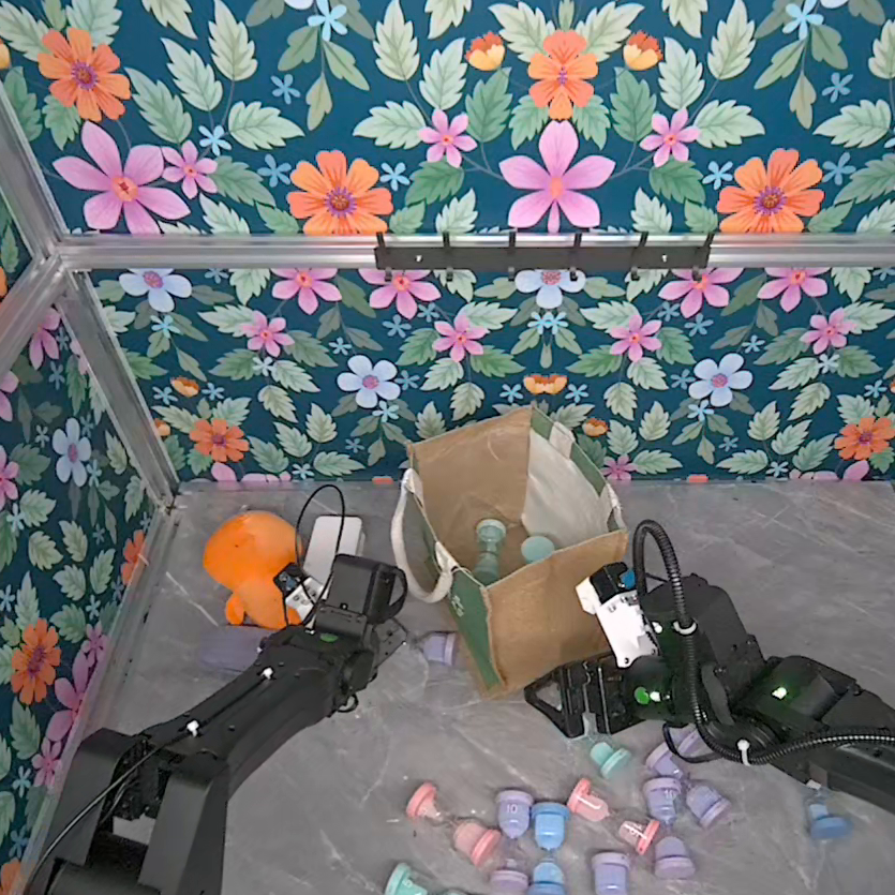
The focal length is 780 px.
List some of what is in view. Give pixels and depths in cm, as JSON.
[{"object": "teal hourglass near bag", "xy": [490, 531], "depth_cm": 112.3}, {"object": "purple hourglass", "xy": [513, 805], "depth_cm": 87.1}, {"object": "blue hourglass", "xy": [549, 819], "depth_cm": 87.7}, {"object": "purple hourglass right pair", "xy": [705, 805], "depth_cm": 87.7}, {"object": "black hook rail", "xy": [672, 257], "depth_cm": 93.5}]
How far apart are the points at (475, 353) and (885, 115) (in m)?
0.54
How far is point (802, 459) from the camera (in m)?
1.24
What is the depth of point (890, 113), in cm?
84.4
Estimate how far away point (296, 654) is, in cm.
65.0
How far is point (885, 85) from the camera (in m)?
0.82
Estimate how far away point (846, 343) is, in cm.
107.3
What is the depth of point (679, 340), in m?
1.07
